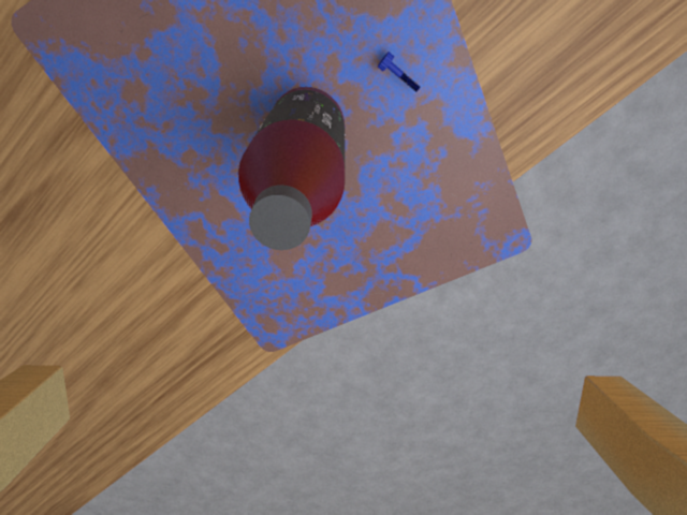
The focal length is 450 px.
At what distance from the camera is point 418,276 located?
1.518 ft

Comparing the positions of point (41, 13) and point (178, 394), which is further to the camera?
point (178, 394)

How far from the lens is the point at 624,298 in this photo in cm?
143.7

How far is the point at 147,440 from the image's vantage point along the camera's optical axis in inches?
23.39

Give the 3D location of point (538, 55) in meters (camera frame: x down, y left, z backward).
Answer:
(-0.161, -0.155, -0.360)

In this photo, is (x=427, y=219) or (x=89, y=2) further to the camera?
(x=427, y=219)

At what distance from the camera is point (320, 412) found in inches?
67.03

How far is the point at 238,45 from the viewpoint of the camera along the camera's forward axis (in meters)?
0.355

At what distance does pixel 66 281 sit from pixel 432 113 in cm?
40.1

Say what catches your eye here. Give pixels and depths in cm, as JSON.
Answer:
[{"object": "bolt", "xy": [396, 71], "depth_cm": 35.5}, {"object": "bottle", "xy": [294, 167], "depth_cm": 23.9}]

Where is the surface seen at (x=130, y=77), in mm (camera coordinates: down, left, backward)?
(-146, 173, -367)

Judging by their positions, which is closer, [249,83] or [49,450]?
[249,83]

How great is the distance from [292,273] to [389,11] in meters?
0.250

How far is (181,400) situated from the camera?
557 millimetres

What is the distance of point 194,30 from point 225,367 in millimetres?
354

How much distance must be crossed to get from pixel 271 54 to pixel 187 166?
0.407 feet

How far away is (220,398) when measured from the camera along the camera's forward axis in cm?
55.5

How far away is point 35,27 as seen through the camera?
34.9cm
